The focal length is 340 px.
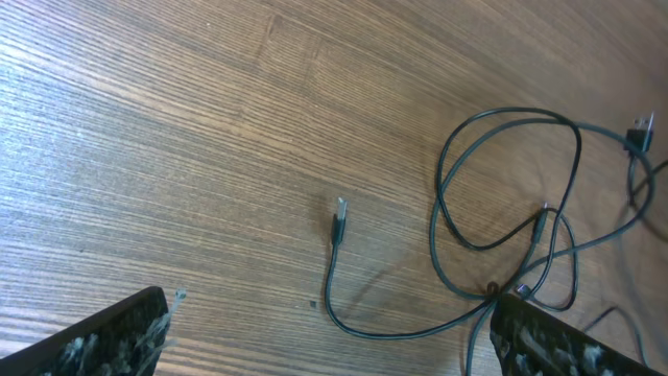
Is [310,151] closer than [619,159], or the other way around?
[310,151]

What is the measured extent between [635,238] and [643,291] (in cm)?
6.3

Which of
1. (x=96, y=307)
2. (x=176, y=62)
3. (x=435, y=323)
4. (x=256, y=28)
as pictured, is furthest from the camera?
(x=435, y=323)

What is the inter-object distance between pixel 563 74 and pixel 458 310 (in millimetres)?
282

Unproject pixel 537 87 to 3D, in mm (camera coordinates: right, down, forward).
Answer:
(210, -105, 348)

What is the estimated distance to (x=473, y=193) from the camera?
30.1cm

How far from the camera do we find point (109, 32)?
198 mm

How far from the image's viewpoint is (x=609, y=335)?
0.361 meters

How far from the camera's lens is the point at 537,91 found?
34.7 centimetres

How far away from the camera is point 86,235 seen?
7.31 inches

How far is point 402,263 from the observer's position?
26.6 cm

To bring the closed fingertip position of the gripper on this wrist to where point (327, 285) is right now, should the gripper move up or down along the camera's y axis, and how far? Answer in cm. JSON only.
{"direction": "down", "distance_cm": 3.4}

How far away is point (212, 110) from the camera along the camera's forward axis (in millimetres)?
218

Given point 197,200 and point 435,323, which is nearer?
point 197,200

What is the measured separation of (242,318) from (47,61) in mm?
185

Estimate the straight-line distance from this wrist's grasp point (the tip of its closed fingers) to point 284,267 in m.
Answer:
0.138

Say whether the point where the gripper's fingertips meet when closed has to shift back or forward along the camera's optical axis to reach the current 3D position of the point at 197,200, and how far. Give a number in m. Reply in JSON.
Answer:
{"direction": "forward", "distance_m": 0.115}

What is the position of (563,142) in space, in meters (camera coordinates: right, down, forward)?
(0.244, -0.049, 0.357)

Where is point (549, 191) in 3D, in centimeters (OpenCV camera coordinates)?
(21.9, 0.3, 34.2)

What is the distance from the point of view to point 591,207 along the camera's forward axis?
14.45 inches

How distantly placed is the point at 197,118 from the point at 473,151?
0.231m

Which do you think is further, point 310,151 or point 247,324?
point 310,151

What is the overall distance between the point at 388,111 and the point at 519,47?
0.180 meters

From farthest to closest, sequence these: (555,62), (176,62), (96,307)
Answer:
(555,62), (176,62), (96,307)

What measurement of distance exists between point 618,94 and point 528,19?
0.164m

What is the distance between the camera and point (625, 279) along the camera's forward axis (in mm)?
382

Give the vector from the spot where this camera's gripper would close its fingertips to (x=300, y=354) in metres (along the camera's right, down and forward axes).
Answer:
(-0.022, 0.078, 0.133)
